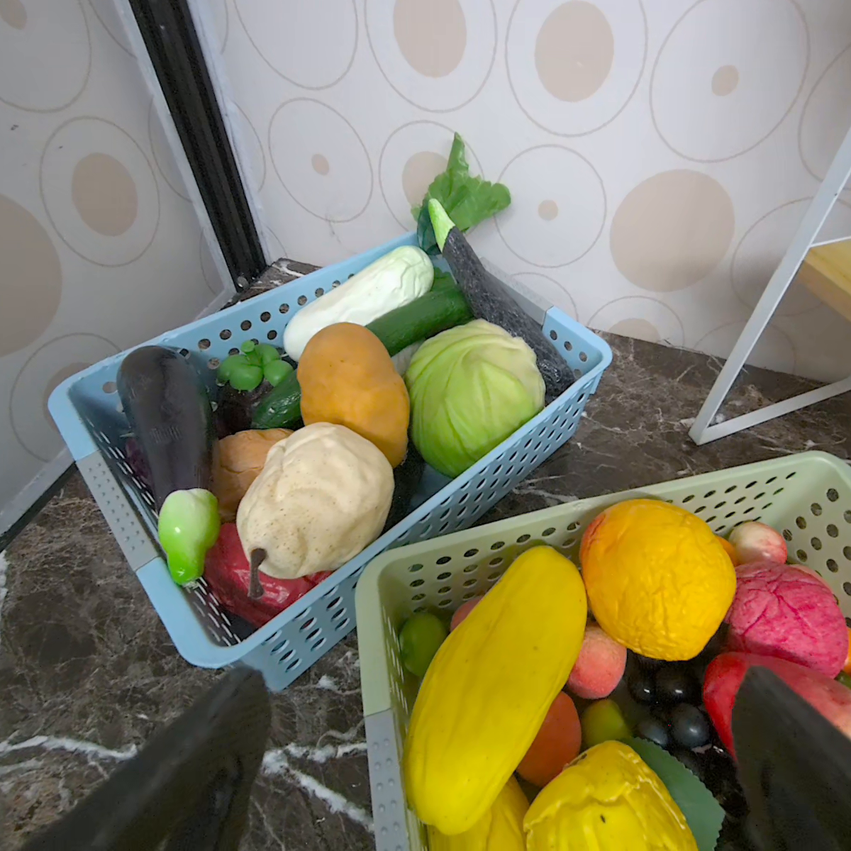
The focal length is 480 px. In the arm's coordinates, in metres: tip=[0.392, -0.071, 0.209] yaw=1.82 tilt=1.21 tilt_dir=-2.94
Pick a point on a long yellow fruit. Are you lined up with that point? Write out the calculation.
Long yellow fruit: at (492, 685)
Where the gripper would land, going straight down: (457, 792)
Gap right in the picture ≈ 0.013 m
Gap up in the picture ≈ 0.033 m
Picture right, in the arm's axes = (cos(yaw), sin(yaw)) = (cos(1.82), sin(1.82)) = (-0.247, 0.969)
Picture up, in the arm's axes = (-sin(yaw), cos(yaw)) = (-0.969, -0.247)
Move = gap right · picture right + gap up · picture up = 0.013 · (-0.247, 0.969) + 0.033 · (-0.969, -0.247) = (-0.035, 0.004) m
Target = tip + move = (0.392, -0.071) + (-0.035, 0.004) = (0.357, -0.067) m
Distance to move = √((-0.035)² + 0.004²) = 0.035 m
Lined up (within 0.02 m)? 0.035 ≥ 0.02, so no
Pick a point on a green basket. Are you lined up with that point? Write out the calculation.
Green basket: at (801, 479)
Where the gripper would land, going straight down: (457, 792)
Gap right in the picture ≈ 0.212 m
Gap up in the picture ≈ 0.152 m
Picture right, in the arm's axes = (cos(yaw), sin(yaw)) = (cos(1.82), sin(1.82)) = (-0.247, 0.969)
Picture up, in the arm's axes = (-sin(yaw), cos(yaw)) = (-0.969, -0.247)
Move = gap right · picture right + gap up · picture up = 0.212 · (-0.247, 0.969) + 0.152 · (-0.969, -0.247) = (-0.200, 0.168) m
Target = tip + move = (0.392, -0.071) + (-0.200, 0.168) = (0.192, 0.097) m
Distance to move = √((-0.200)² + 0.168²) = 0.261 m
Lined up (within 0.02 m)? 0.261 ≥ 0.02, so no
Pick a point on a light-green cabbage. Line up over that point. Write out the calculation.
Light-green cabbage: at (474, 394)
Where the gripper would land, going straight down: (457, 792)
Gap right in the picture ≈ 0.002 m
Gap up in the picture ≈ 0.177 m
Picture right, in the arm's axes = (cos(yaw), sin(yaw)) = (cos(1.82), sin(1.82)) = (-0.247, 0.969)
Picture up, in the arm's axes = (-sin(yaw), cos(yaw)) = (-0.969, -0.247)
Move = gap right · picture right + gap up · picture up = 0.002 · (-0.247, 0.969) + 0.177 · (-0.969, -0.247) = (-0.172, -0.042) m
Target = tip + move = (0.392, -0.071) + (-0.172, -0.042) = (0.220, -0.113) m
Distance to move = √((-0.172)² + (-0.042)²) = 0.177 m
Lined up already (within 0.02 m)? 0.177 ≥ 0.02, so no
